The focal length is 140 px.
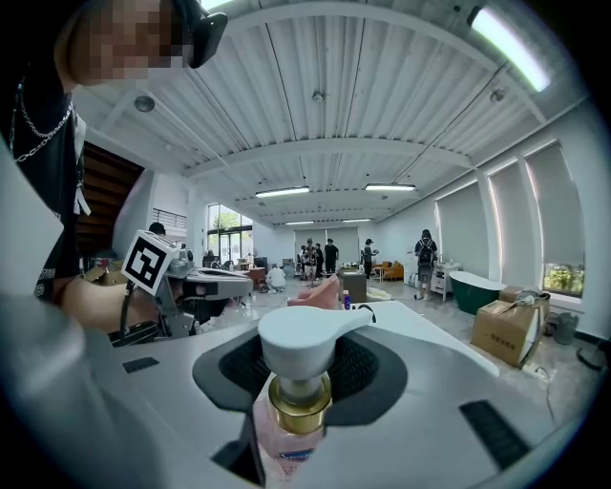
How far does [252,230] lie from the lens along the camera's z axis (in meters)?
6.059

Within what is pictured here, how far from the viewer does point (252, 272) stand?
4905 mm

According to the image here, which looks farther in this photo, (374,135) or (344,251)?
(344,251)

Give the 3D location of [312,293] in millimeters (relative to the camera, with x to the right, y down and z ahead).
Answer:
(167, 692, 2189)

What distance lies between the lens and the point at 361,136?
1.708 metres

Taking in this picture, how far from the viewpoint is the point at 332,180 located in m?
3.180

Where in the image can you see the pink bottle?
(298,394)

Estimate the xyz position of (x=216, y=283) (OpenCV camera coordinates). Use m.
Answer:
(-0.116, 0.045, 0.174)

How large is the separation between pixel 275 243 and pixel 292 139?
447.9cm

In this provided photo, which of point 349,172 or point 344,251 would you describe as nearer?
point 349,172

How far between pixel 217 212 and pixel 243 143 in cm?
529.1

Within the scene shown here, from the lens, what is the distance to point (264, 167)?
2.504 m

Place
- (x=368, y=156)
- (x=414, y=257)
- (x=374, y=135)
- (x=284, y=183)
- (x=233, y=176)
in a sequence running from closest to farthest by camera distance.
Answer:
1. (x=374, y=135)
2. (x=368, y=156)
3. (x=233, y=176)
4. (x=284, y=183)
5. (x=414, y=257)

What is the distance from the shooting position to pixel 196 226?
2.401 m

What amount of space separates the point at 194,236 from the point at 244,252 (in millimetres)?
3729

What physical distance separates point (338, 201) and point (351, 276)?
2.714m

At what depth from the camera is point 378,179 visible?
9.805ft

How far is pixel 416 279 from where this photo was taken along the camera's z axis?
3722mm
